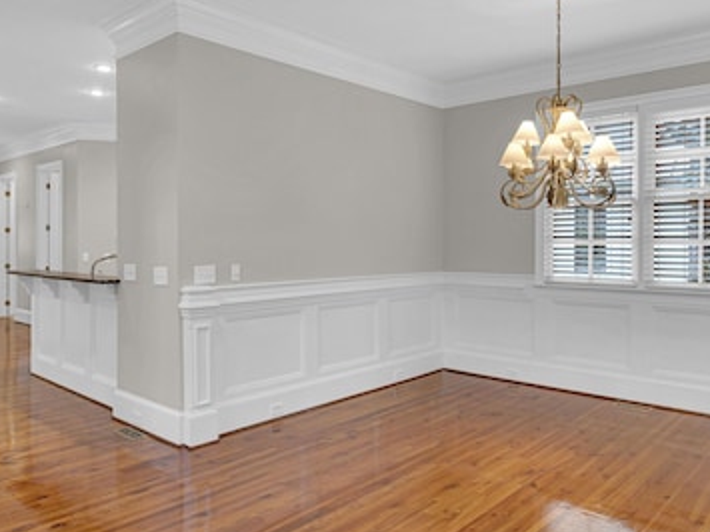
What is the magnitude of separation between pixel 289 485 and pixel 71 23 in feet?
11.9

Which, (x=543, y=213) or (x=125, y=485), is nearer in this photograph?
(x=125, y=485)

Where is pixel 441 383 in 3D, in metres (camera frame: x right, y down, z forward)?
(0.80, 1.12, 5.88)

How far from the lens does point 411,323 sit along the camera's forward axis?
6028 millimetres

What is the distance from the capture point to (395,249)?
5817 millimetres

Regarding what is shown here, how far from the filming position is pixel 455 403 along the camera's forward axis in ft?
17.1

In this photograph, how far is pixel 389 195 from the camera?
5.72m

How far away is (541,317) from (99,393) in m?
4.04

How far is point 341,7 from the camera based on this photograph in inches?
162

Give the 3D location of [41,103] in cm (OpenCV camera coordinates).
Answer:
(-378, -196, 679)

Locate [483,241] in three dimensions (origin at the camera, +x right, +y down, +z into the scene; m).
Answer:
(1.27, -0.26, 6.18)

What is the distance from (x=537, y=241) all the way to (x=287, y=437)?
10.0ft

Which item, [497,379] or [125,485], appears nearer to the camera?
[125,485]

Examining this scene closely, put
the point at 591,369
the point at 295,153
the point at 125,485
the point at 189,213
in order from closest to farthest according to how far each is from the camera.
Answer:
the point at 125,485, the point at 189,213, the point at 295,153, the point at 591,369

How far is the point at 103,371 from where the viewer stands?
190 inches

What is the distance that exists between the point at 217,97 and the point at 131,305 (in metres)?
1.65

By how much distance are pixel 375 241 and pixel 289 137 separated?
1.39m

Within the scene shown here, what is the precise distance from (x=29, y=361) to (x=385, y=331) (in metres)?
4.06

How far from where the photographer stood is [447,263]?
644 cm

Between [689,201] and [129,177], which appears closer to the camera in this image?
[129,177]

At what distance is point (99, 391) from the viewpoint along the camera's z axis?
190 inches

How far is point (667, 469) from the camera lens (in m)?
3.87

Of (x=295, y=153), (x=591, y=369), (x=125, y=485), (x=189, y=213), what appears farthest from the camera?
(x=591, y=369)
